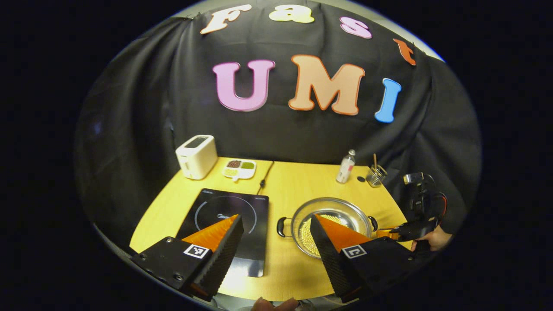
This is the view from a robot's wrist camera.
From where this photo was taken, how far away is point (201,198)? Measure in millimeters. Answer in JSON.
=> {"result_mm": 422}
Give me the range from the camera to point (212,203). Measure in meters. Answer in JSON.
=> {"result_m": 0.412}
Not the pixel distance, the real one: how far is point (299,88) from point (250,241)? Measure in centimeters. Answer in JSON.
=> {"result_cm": 67.1}
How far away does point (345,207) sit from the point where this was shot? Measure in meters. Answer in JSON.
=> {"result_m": 0.407}
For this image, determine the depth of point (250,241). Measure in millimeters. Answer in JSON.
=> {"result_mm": 305}
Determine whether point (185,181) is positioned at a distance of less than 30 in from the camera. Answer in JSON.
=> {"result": true}
